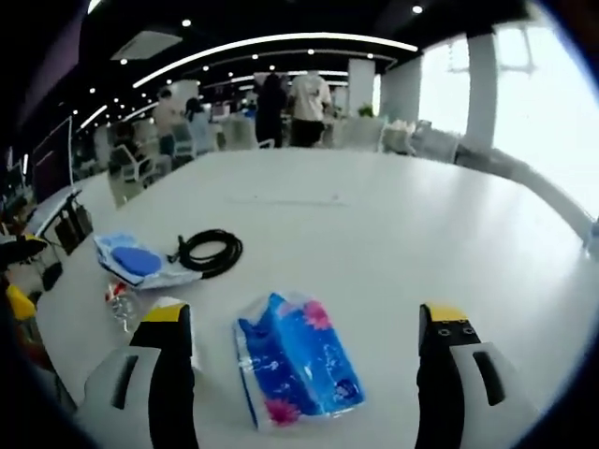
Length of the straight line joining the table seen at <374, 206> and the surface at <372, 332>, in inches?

~12.3 in

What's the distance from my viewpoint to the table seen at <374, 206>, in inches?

~17.4 in

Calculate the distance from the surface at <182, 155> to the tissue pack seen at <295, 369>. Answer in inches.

~118.1 in

